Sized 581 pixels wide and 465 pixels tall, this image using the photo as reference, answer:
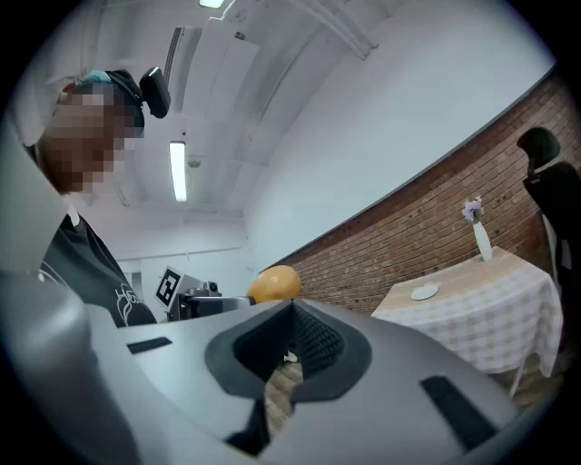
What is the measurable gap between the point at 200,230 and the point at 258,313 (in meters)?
3.580

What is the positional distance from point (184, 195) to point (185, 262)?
1.412m

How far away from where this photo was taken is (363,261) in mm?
1280

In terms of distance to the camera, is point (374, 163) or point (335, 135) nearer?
point (374, 163)

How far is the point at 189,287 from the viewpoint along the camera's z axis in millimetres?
183

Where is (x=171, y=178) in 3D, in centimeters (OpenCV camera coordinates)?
(-231.1, -102.3, 202.2)

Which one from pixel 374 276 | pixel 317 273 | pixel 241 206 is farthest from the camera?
pixel 241 206

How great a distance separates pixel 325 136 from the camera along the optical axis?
1.355 meters

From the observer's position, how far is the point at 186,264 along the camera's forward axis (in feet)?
8.144

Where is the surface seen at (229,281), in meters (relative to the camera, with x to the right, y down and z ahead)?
(-1.401, 1.113, 2.802)

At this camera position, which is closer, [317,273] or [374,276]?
[374,276]

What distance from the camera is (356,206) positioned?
3.868 feet

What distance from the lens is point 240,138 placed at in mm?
1866

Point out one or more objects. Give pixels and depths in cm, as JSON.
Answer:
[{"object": "food", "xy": [273, 283], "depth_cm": 16.6}]

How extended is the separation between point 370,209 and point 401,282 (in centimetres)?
70.3

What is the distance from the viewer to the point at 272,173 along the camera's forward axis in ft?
7.536

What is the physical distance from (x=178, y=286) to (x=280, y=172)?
220.9 centimetres

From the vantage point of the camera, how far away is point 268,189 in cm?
244.8
